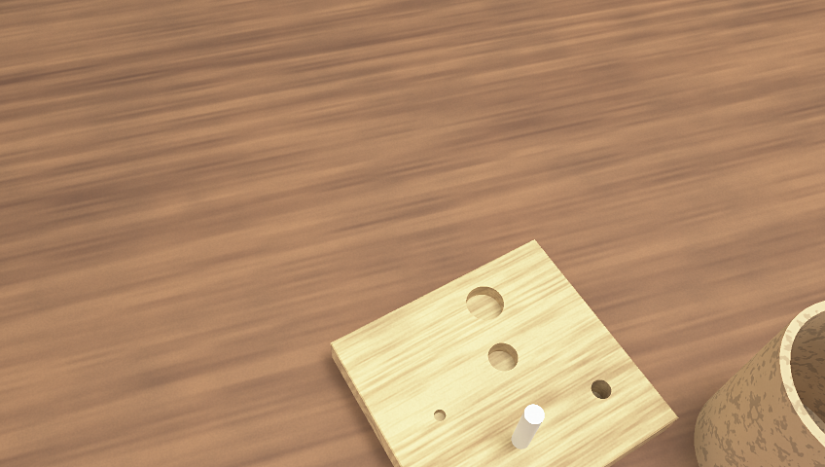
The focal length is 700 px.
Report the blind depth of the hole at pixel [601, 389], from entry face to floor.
1.2 centimetres
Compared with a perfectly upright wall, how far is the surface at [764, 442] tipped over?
0°
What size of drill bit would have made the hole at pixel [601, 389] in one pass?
0.8 centimetres
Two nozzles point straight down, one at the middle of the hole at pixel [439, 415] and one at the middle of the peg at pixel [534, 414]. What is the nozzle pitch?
3.2 centimetres
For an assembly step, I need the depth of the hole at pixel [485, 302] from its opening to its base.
0.7 centimetres
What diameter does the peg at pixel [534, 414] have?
0.7 centimetres
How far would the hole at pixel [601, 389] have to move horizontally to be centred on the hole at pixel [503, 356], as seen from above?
4.0 centimetres
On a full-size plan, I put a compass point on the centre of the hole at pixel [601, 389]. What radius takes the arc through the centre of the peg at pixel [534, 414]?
3.9 centimetres
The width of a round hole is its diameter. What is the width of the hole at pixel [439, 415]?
0.5 centimetres
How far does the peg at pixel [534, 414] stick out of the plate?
2.8 centimetres
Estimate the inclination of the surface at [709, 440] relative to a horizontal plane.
89°
